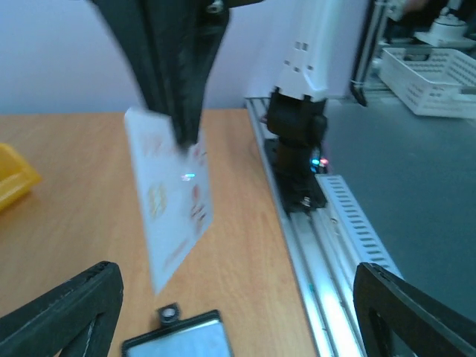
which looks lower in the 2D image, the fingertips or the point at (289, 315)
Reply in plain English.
The point at (289, 315) is lower in the 2D image.

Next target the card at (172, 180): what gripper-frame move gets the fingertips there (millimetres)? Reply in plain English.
Move 25 mm left, 23 mm up and 27 mm forward.

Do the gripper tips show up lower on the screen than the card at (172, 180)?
Yes.

